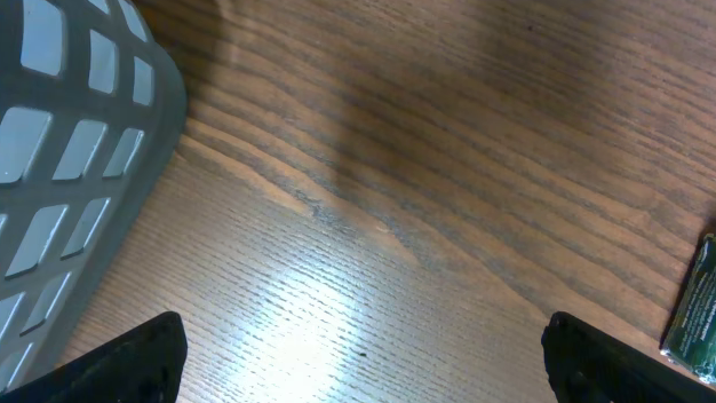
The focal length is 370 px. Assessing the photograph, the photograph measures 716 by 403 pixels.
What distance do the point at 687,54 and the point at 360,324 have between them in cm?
20.7

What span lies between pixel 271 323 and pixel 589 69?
0.21 m

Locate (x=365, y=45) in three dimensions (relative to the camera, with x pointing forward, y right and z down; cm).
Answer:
(18.9, 0.4, -8.0)

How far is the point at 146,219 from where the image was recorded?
0.21m

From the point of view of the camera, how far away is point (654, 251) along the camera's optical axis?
0.588 feet

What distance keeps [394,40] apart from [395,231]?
0.10 m

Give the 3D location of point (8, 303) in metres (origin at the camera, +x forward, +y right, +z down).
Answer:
(0.142, -0.134, 0.039)

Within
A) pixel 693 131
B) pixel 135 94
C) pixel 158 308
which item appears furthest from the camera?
pixel 158 308

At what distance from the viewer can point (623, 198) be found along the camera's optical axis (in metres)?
0.18

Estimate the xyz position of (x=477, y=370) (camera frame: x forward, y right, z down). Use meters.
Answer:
(0.191, 0.062, 0.088)

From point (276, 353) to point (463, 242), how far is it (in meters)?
0.12

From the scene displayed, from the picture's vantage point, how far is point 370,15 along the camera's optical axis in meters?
0.19

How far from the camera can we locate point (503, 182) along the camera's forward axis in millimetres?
185

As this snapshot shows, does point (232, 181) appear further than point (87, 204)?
Yes

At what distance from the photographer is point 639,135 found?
0.18 metres

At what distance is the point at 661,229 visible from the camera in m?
0.18

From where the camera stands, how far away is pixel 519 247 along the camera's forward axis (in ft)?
0.61

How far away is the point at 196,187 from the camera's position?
0.664 ft

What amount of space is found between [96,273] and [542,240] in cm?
23.5

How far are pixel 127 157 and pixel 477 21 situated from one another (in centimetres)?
17.4

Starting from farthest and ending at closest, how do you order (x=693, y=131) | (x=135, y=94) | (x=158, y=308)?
(x=158, y=308)
(x=693, y=131)
(x=135, y=94)

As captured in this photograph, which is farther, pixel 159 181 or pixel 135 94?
pixel 159 181

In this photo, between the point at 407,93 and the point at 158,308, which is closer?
the point at 407,93
